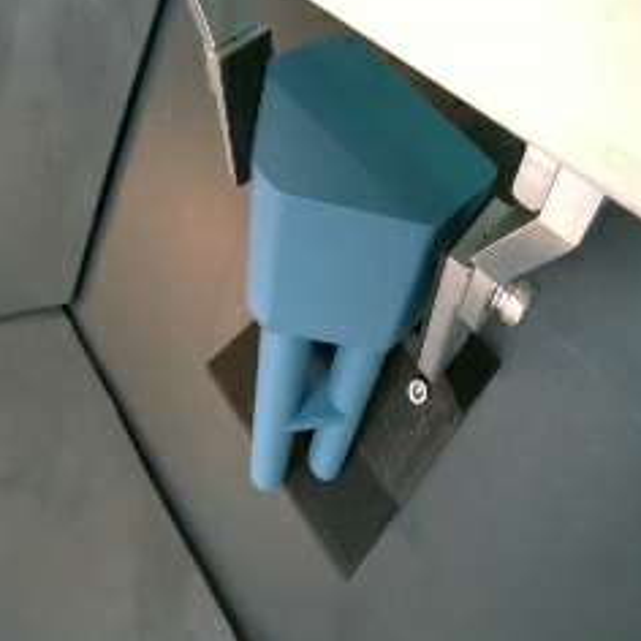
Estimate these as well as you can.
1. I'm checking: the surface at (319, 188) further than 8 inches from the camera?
No
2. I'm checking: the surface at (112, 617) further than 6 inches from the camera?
Yes
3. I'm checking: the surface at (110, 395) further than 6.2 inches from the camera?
Yes
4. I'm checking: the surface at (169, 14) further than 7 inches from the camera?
Yes
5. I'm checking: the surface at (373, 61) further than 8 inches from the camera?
No
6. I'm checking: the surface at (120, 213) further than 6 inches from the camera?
Yes
